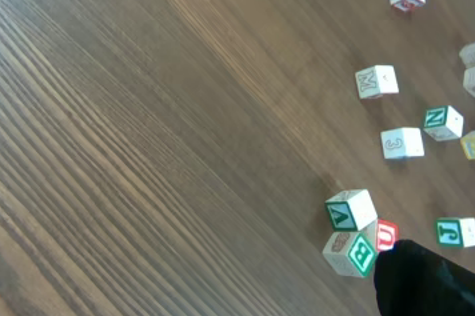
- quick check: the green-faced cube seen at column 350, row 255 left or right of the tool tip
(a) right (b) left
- a
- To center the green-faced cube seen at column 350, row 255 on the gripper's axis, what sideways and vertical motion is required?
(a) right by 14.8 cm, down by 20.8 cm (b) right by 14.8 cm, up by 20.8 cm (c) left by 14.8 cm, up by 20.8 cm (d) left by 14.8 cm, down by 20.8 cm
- a
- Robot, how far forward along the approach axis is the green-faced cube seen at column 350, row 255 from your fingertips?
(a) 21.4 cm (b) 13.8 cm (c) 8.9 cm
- a
